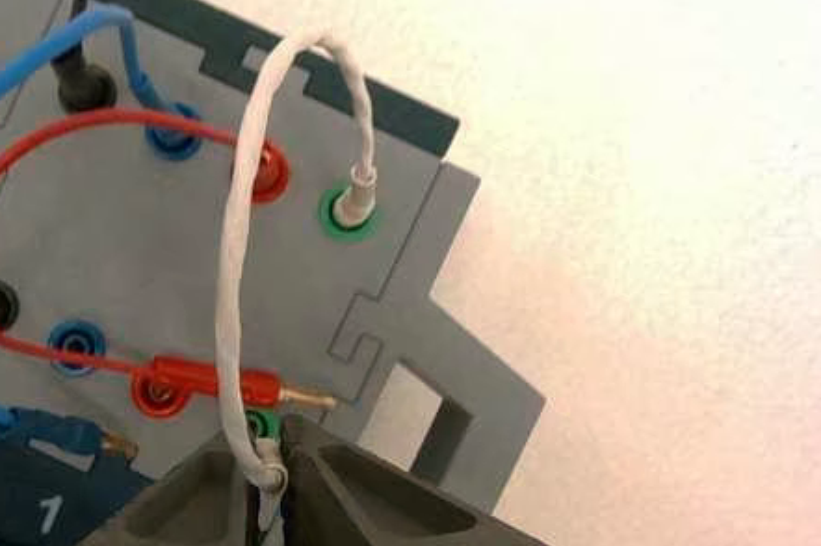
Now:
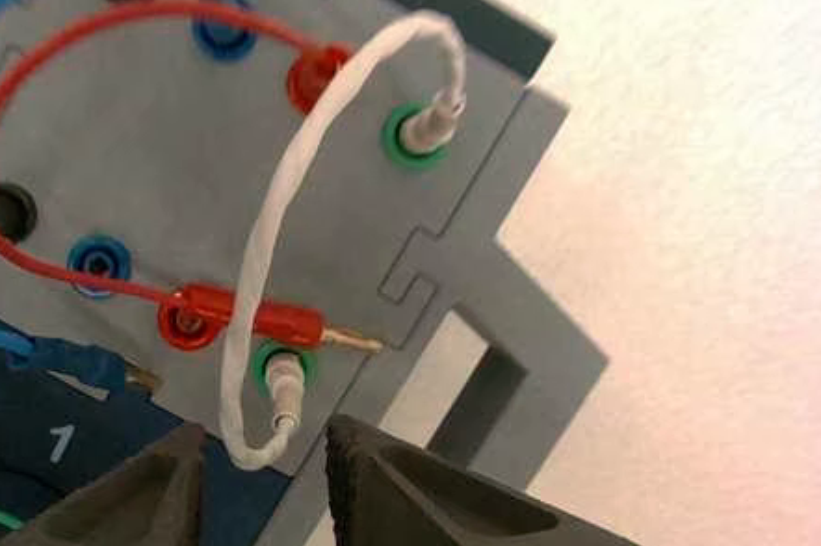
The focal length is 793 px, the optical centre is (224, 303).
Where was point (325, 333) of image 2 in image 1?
[283, 393]
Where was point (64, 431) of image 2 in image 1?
[52, 503]
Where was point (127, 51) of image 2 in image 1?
[90, 158]
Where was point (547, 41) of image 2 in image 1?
[455, 122]
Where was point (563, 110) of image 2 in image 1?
[475, 178]
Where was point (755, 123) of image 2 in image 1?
[673, 183]
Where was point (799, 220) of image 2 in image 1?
[728, 266]
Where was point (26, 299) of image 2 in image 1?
[13, 382]
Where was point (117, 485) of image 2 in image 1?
on the gripper
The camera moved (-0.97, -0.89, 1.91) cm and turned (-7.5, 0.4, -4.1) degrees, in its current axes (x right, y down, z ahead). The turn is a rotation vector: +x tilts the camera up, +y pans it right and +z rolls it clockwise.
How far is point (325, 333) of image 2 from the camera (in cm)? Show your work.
In image 1: (283, 393)
Lens distortion: small
Without the rotation = (283, 393) rotated by (7.5, -0.4, 4.1) degrees = (274, 293)
Shift in x = 274 − 325 = -51 px
Pixels from centre = 274 − 224 = 50 px
Depth = (focal length × move right − pixels from centre × move ahead) / shift = (793 × (-0.97) − 50 × 1.91) / (-51) = (-769.21 − 95.5) / (-51) = -864.71 / (-51) = 17.0 cm
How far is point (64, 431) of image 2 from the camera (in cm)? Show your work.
In image 1: (52, 503)
Lens distortion: small
Without the rotation = (52, 503) rotated by (7.5, -0.4, 4.1) degrees = (40, 383)
Shift in y = 383 − 431 = -48 px
Pixels from centre = 383 − 303 = 80 px
Depth = (focal length × move down − pixels from centre × move ahead) / shift = (793 × (-0.89) − 80 × 1.91) / (-48) = (-705.77 − 152.8) / (-48) = -858.57 / (-48) = 17.9 cm
